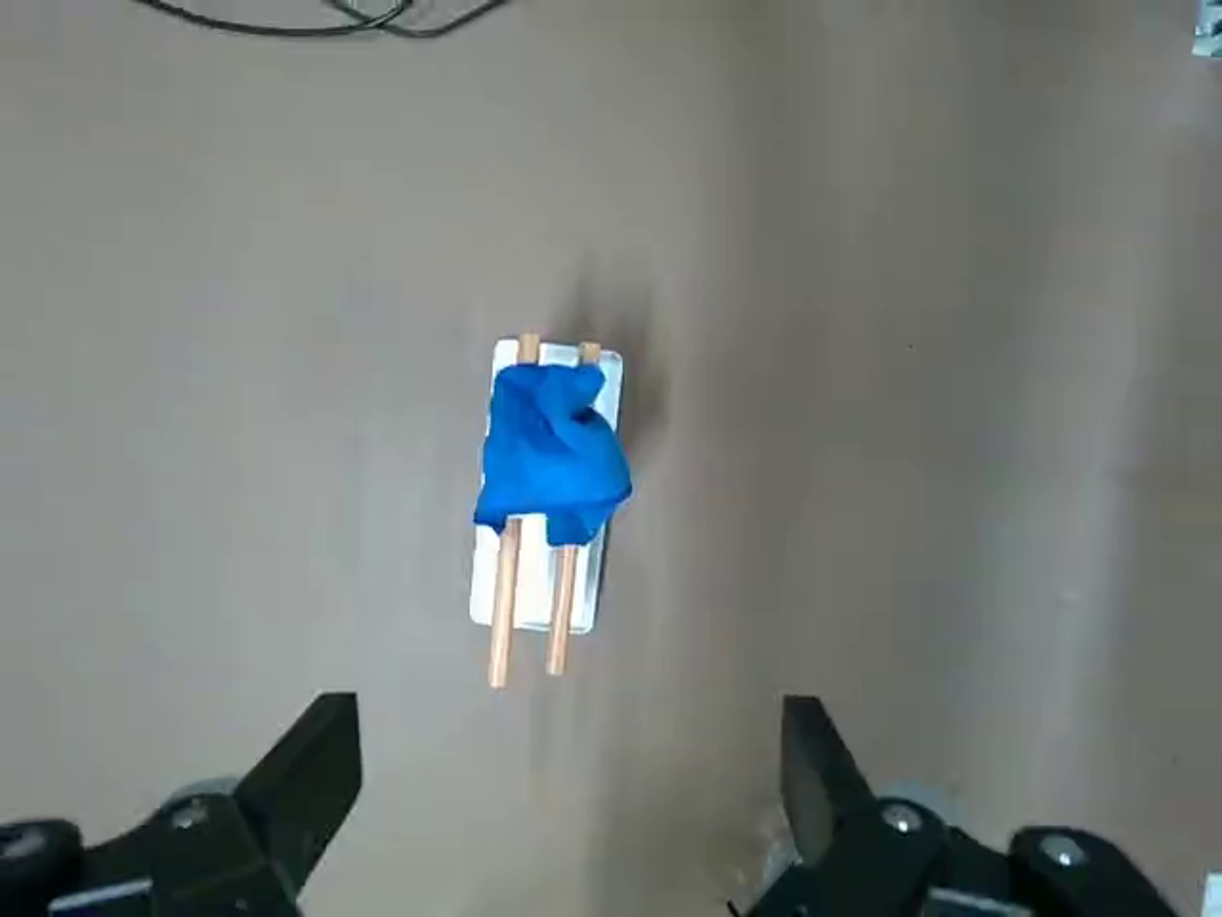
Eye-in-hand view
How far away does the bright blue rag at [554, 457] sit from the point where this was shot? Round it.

It's about 43 centimeters away.

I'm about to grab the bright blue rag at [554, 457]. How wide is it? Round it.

It measures about 9 centimeters.

